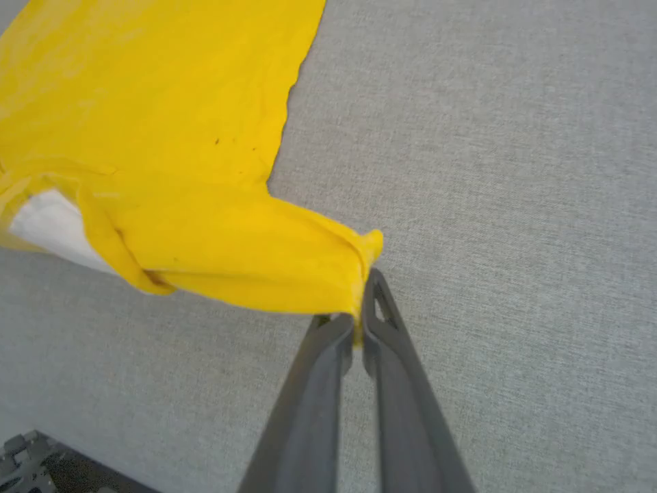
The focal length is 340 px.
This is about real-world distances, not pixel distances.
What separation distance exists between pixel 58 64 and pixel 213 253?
11.85 inches

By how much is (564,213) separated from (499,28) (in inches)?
5.38

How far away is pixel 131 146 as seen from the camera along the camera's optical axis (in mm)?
242

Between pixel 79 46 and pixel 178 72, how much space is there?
4.58 inches

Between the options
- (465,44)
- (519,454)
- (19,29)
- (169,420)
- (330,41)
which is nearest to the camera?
(519,454)

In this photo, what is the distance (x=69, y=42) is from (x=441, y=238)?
35.7 centimetres

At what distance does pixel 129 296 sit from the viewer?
21.4 cm

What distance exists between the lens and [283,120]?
0.729 feet

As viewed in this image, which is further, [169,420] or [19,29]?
[19,29]

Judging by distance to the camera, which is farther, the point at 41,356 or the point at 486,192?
the point at 41,356

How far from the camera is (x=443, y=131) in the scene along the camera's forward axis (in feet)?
0.649

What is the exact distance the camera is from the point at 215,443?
0.184 metres

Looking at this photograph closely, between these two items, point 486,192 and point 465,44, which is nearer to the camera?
point 486,192

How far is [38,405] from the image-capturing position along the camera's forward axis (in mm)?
216

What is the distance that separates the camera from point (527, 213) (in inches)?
6.86

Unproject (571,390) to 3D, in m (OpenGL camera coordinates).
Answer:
(0.111, -0.066, -0.147)

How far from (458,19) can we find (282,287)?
0.230 metres

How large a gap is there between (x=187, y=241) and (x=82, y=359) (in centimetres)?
15.5

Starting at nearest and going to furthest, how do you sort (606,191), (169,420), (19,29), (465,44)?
(606,191), (169,420), (465,44), (19,29)

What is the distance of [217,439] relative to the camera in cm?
18.3

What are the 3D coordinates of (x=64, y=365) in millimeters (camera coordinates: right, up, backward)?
(-167, -76, -216)

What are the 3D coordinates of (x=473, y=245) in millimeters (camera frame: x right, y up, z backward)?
(77, 1, -175)

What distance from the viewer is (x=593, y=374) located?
0.485 feet
